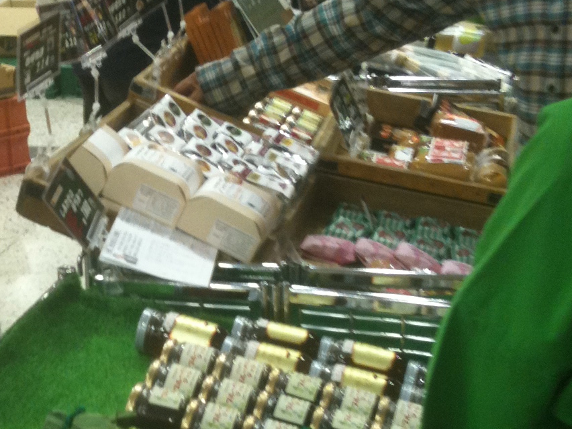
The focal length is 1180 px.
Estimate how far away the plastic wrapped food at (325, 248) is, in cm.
275.6
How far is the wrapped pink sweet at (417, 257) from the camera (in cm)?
273.6
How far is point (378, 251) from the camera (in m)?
2.771
